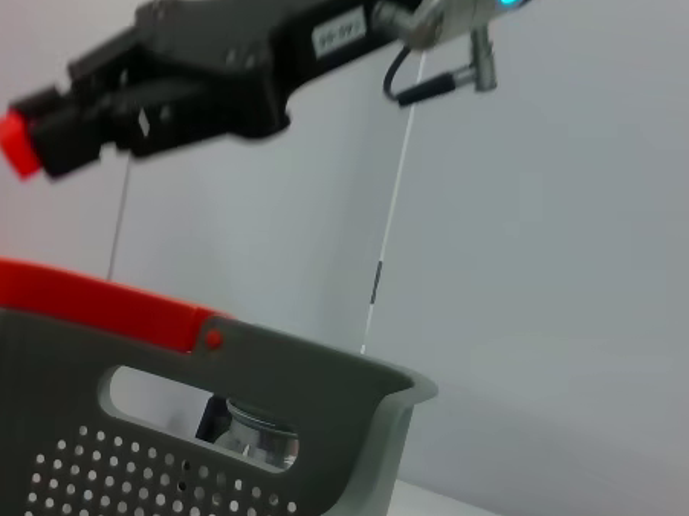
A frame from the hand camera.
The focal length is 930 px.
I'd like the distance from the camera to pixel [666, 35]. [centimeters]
84.0 cm
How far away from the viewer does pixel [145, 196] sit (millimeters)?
591 mm
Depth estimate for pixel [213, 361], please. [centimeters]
43.8 cm
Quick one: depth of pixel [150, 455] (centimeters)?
45.2 cm
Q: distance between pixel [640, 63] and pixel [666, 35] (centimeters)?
3.1 cm
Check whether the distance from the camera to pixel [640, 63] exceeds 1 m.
No
